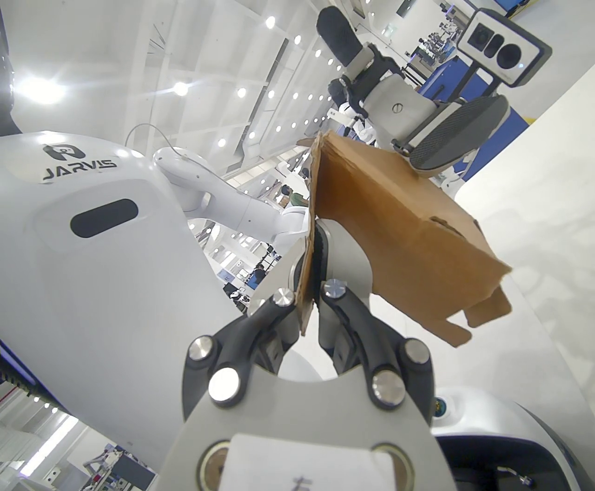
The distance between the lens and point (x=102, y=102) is 3.00 m.
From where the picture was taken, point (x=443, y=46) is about 4.42 m away.
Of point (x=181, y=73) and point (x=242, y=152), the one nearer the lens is point (x=181, y=73).
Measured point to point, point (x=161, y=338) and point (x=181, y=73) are 4.96 m apart.
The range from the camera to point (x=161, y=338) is 0.24 m.
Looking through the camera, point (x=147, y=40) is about 2.95 m away.
